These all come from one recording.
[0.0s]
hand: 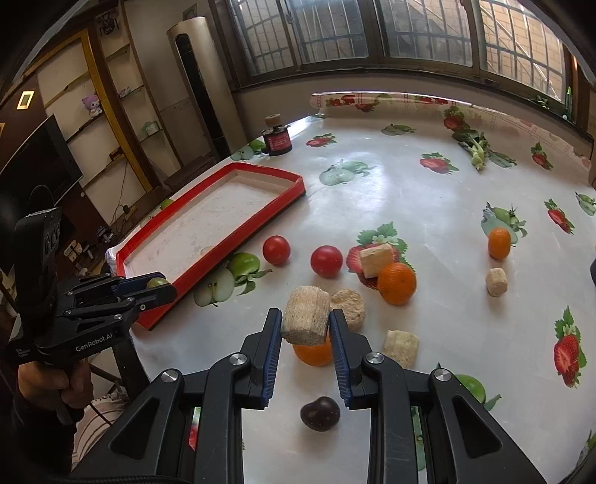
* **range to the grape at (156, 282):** 7 inches.
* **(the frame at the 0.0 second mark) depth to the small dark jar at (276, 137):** 18 inches.
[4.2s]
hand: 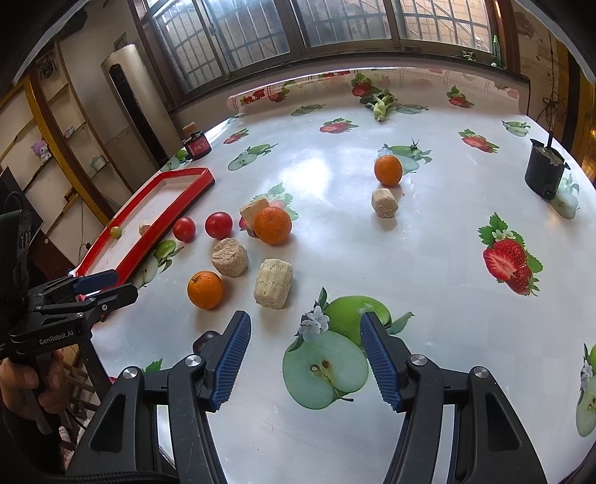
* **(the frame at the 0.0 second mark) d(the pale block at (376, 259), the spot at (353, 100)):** 20 inches.
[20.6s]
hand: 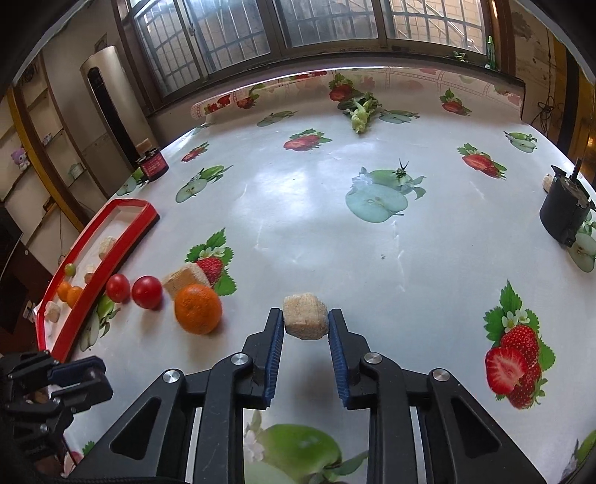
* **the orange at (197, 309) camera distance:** 6 inches.
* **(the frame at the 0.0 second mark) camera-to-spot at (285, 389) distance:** 7 inches.
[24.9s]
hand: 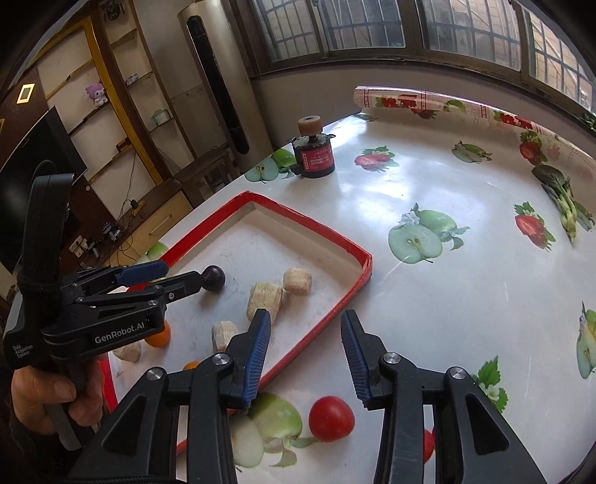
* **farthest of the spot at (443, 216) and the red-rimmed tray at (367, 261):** The spot at (443, 216).
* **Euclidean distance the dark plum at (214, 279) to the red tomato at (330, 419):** 7 inches.
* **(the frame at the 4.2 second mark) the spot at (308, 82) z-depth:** 19 inches.
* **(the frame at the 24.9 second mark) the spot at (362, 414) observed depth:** 5 inches.
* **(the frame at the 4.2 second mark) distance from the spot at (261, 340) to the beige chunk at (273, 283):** 2 inches.
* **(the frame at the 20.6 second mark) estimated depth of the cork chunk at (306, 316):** 4 inches.
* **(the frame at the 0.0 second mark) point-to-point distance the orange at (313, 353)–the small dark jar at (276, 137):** 17 inches.
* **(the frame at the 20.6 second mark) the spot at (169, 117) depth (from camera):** 58 inches.
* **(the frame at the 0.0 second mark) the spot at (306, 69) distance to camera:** 52 inches.
